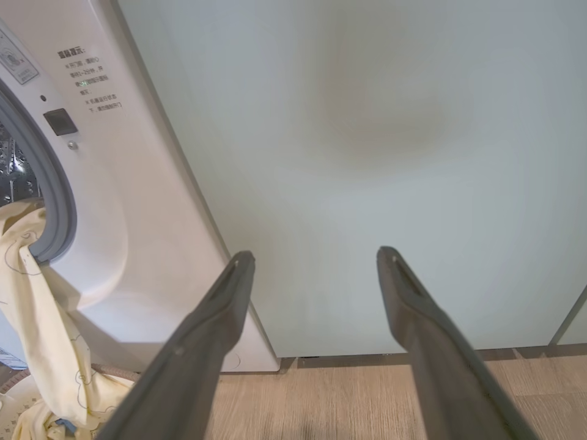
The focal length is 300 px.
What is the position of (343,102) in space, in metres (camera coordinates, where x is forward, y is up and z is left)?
(0.223, 0.088, -0.037)

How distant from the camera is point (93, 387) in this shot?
0.439 metres

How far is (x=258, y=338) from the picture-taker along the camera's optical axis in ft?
1.481

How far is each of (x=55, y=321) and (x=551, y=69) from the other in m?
0.600

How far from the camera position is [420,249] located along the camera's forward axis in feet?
1.014

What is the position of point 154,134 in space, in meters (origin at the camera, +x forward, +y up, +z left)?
(0.255, 0.070, 0.115)

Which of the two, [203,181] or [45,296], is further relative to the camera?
[45,296]

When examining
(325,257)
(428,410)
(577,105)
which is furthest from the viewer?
(325,257)

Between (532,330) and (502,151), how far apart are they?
12.12 inches

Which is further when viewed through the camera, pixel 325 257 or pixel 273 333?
pixel 273 333

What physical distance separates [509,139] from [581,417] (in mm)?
477

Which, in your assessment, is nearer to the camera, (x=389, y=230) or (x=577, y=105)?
(x=577, y=105)

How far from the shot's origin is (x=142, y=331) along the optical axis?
46.7 cm

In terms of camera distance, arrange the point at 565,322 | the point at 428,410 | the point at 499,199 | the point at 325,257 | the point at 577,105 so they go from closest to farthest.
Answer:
the point at 428,410, the point at 577,105, the point at 499,199, the point at 325,257, the point at 565,322

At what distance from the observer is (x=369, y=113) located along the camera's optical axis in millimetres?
226

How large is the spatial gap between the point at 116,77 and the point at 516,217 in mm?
366

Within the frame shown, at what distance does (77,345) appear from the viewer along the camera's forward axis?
43.1 centimetres

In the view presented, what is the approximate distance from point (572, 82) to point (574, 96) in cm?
1.2

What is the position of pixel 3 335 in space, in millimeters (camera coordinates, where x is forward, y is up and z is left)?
(533, -201, 506)

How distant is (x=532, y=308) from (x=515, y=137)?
0.853ft

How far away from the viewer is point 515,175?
246 millimetres

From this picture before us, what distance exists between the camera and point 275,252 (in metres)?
0.331

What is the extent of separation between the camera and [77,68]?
22.6cm
